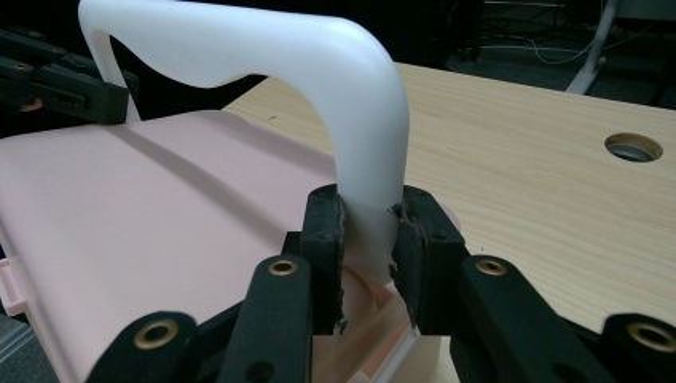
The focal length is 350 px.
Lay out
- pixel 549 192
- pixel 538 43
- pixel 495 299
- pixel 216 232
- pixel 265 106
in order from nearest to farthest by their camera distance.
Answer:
pixel 495 299 → pixel 216 232 → pixel 549 192 → pixel 265 106 → pixel 538 43

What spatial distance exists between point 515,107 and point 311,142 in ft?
0.90

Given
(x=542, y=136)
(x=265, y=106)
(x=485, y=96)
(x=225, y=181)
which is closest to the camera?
(x=225, y=181)

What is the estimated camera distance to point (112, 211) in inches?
6.10

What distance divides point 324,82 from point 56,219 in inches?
5.48

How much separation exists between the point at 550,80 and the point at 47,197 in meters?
1.81

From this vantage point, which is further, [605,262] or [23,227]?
[605,262]

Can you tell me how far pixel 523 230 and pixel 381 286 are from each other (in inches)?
10.76

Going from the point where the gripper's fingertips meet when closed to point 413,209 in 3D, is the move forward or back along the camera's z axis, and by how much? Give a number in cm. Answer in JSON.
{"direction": "back", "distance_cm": 2.7}

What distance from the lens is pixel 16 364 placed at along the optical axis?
3.371ft

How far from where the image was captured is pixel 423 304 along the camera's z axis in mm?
73

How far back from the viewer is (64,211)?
0.508ft

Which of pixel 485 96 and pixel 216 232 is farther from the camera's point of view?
pixel 485 96

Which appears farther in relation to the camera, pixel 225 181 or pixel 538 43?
pixel 538 43

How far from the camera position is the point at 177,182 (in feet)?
0.57

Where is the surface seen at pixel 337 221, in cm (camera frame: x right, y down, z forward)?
(0.0, 0.7, 8.0)

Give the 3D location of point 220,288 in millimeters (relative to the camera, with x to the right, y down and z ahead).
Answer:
(-33, 28, 98)

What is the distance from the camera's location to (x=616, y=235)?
304mm

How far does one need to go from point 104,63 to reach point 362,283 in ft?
0.72

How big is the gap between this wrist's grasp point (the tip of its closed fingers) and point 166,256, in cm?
6.9

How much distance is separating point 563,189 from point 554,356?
360 millimetres

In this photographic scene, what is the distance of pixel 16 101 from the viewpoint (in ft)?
0.68

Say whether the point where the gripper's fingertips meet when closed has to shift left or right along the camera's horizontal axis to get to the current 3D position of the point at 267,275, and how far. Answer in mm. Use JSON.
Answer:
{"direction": "left", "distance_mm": 22}

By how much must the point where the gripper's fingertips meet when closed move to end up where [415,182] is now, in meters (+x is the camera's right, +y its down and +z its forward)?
(0.079, -0.016, 0.279)

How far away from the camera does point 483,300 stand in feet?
0.20

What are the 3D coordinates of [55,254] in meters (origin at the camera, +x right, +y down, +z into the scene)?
(-0.099, 0.022, 0.121)

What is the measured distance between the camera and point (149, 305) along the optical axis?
9.5cm
